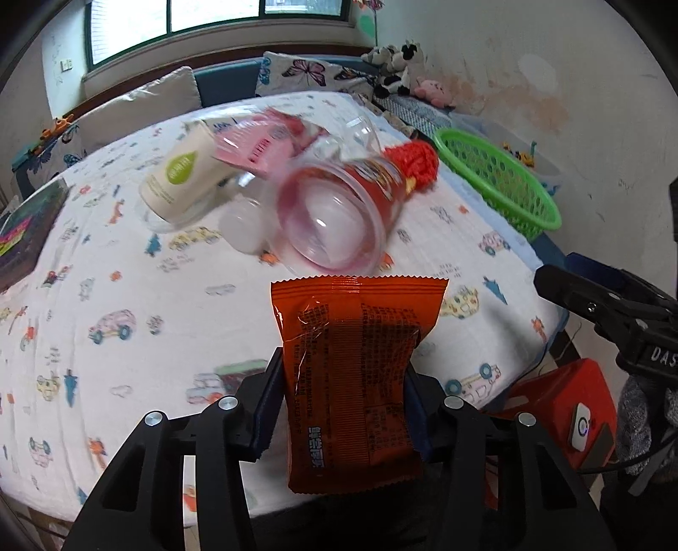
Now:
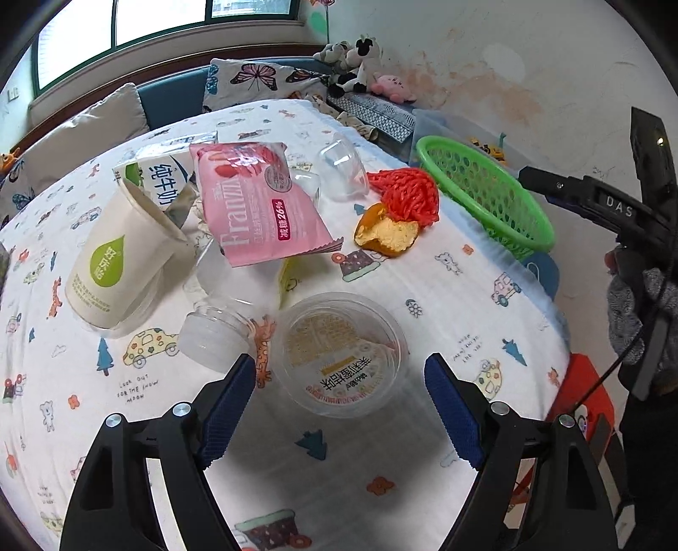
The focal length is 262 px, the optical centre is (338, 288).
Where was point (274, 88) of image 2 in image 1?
[323, 84]
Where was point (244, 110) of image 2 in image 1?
[292, 98]
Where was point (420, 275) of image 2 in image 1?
[415, 217]
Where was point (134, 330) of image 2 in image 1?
[184, 228]
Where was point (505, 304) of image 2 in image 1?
[492, 254]
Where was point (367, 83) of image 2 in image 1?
[410, 86]
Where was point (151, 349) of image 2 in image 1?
[194, 239]
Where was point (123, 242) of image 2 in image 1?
[195, 156]
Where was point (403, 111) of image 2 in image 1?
[442, 115]
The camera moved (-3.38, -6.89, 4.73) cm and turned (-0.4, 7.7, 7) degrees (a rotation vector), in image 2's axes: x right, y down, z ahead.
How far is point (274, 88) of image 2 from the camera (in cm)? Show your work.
Match in image 1: (323, 84)
Lens distortion: too large to triangulate
Depth by eye ≈ 87.0 cm
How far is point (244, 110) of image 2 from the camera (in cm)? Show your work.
Match in image 1: (292, 98)
Lens distortion: too large to triangulate
Depth by eye ≈ 40.7 cm
